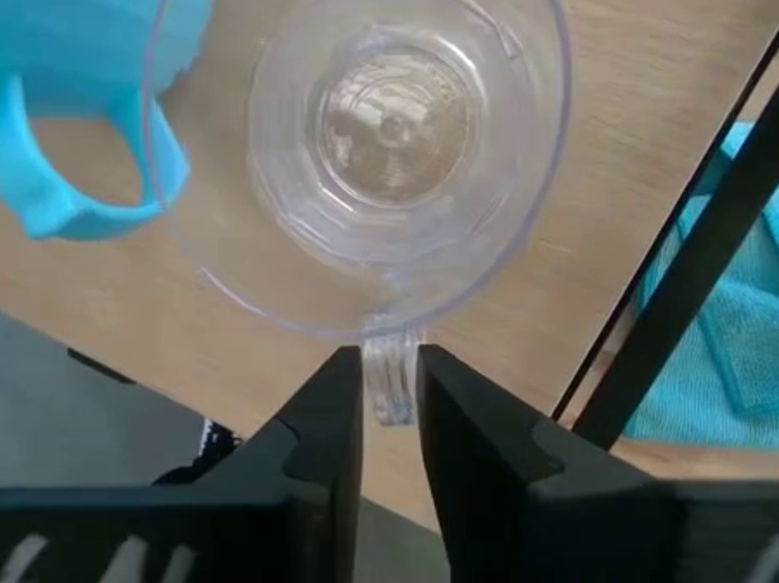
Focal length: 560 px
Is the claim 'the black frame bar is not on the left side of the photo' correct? yes
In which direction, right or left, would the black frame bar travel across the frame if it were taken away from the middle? right
